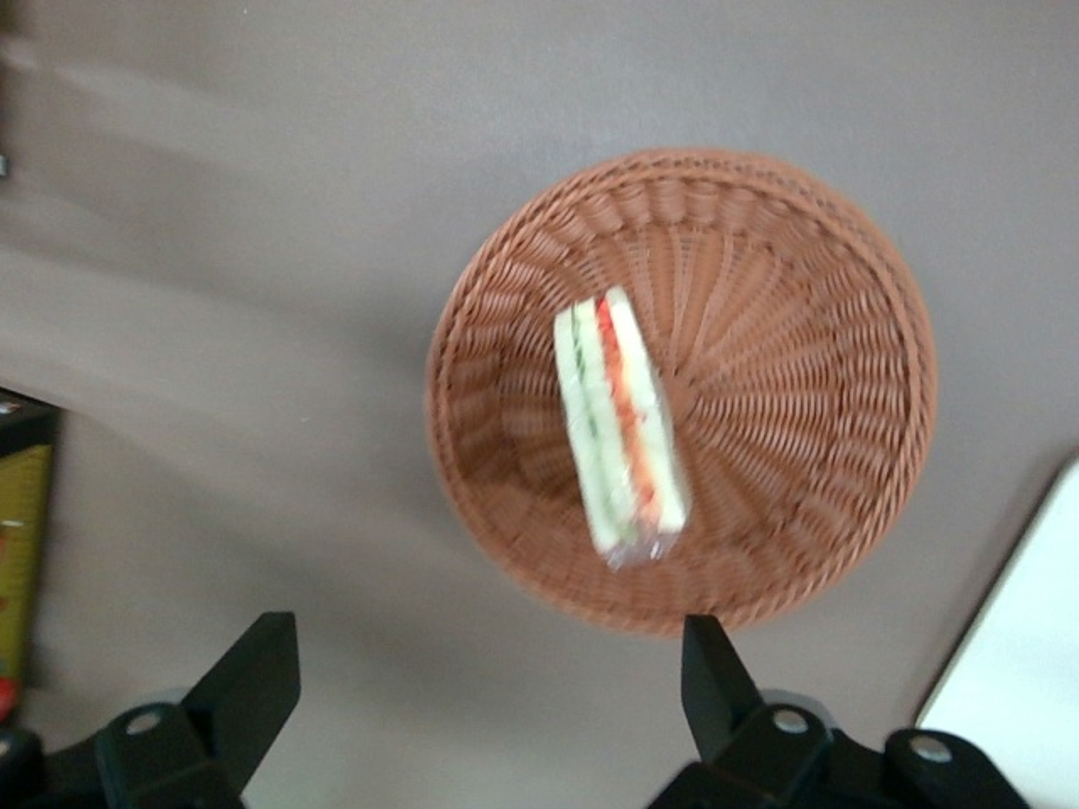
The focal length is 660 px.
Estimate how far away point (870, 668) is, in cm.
47.4
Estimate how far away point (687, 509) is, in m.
0.339
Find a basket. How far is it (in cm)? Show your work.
Location: (810, 337)
Opposite edges: (429, 392), (934, 392)
Apparent size = 934 - 429 = 505 px
Physical size: about 28.8 cm
Distance = focal length * physical size / apparent size = 660 * 28.8 / 505 = 37.6 cm
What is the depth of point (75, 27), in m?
0.399
